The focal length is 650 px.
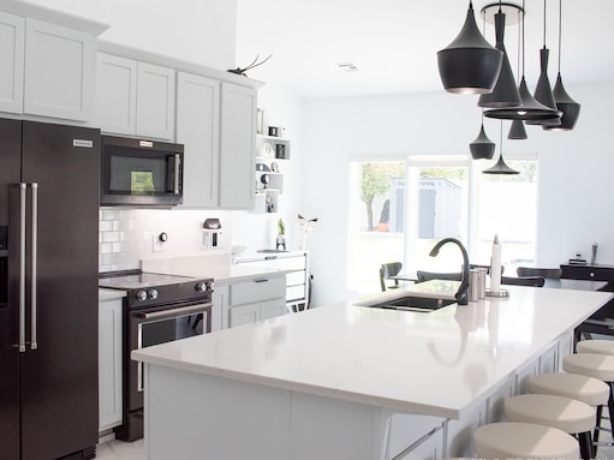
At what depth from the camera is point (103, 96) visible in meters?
3.80

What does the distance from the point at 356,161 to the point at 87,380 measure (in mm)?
5724

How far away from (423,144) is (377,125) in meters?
0.69

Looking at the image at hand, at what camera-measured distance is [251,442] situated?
203cm

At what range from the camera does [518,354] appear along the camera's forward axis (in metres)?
2.25

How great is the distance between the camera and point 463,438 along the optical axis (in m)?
2.61

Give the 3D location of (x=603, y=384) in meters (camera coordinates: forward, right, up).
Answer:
(2.83, 1.27, -0.66)

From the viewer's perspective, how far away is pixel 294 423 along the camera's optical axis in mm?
1938

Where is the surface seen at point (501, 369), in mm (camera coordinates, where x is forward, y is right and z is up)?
(2039, 601, -431)

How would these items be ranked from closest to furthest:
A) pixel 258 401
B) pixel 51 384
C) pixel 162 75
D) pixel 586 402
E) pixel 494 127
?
1. pixel 258 401
2. pixel 586 402
3. pixel 51 384
4. pixel 162 75
5. pixel 494 127

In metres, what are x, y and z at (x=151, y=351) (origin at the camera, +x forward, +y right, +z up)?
(2.24, -0.53, -0.42)

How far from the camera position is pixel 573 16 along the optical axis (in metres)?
5.21

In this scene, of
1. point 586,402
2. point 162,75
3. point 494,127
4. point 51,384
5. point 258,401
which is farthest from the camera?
point 494,127

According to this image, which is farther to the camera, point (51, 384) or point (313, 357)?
point (51, 384)

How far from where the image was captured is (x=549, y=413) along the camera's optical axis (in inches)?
95.3

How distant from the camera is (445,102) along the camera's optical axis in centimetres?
795

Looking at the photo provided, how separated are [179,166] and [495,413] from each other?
2458 mm

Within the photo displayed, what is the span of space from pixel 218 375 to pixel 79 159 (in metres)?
1.78

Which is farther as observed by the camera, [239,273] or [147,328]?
[239,273]

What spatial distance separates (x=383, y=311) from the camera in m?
3.12

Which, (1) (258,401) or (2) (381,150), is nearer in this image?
(1) (258,401)

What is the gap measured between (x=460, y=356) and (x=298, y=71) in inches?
228

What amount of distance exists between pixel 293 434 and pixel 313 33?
190 inches
